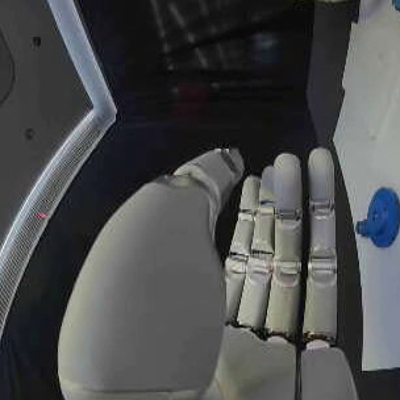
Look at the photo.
Taking depth into account, the spot at pixel column 57, row 174 and the spot at pixel column 59, row 63 are 0.81 m apart.
In camera coordinates, the spot at pixel column 68, row 153 has a depth of 1.34 m.
The Euclidean distance from the spot at pixel column 52, row 155 to the spot at pixel column 70, row 151 measures 0.18 m.
A straight line from the spot at pixel column 74, row 115 to the spot at pixel column 68, row 153 would be 0.29 m long.
